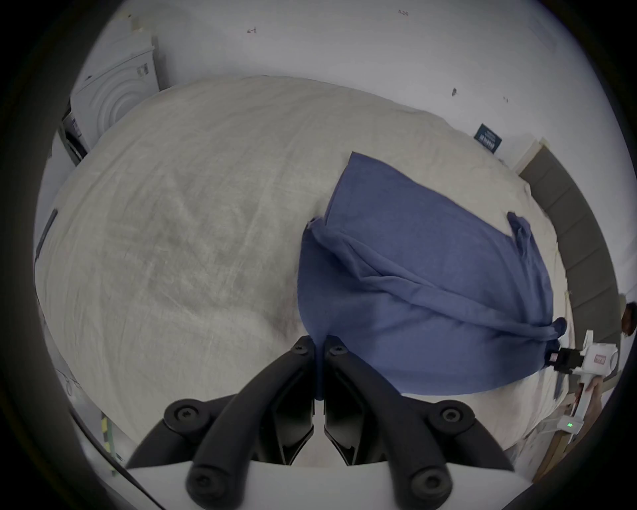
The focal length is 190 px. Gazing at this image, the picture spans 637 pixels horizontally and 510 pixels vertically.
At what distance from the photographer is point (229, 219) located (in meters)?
0.202

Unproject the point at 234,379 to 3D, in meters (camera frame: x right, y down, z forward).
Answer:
(-0.076, 0.112, 0.136)

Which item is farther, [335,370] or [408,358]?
[408,358]

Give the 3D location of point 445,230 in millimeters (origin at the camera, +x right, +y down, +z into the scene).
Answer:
(195, -39, 247)

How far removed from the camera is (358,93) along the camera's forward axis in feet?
1.733

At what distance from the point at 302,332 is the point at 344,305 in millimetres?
47

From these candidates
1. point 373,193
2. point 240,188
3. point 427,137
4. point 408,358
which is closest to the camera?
point 408,358

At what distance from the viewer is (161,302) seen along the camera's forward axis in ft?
0.491

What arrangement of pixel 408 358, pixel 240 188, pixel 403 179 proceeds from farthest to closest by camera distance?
pixel 403 179 > pixel 240 188 > pixel 408 358

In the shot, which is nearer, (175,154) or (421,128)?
(175,154)

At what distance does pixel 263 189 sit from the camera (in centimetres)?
22.8

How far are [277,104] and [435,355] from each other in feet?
1.919

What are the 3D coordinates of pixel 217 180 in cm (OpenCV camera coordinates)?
(-14.2, -10.5, 22.6)

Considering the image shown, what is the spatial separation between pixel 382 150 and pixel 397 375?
36.9cm

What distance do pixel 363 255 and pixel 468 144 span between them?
77.5cm

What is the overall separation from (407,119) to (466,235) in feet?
1.498

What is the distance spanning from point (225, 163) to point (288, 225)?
6.09 inches

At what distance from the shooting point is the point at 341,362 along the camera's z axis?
0.077 metres

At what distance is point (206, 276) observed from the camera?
0.171 m

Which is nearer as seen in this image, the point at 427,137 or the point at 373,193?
the point at 373,193

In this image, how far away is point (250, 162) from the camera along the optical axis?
0.248 metres

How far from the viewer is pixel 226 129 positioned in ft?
0.946

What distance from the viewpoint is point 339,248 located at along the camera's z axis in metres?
0.196
